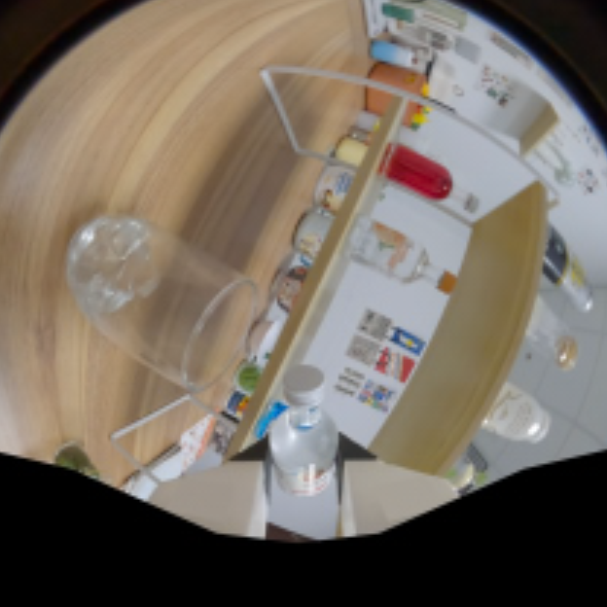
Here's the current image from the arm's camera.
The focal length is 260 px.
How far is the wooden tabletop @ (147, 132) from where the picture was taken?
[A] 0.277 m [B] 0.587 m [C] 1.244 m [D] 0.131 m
[D] 0.131 m
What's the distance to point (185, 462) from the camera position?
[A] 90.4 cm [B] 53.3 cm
[B] 53.3 cm
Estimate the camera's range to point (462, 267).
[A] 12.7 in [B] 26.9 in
[A] 12.7 in
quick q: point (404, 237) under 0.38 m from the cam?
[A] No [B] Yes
[B] Yes
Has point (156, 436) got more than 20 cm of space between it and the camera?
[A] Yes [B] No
[A] Yes
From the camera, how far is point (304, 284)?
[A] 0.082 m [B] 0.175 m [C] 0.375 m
[B] 0.175 m
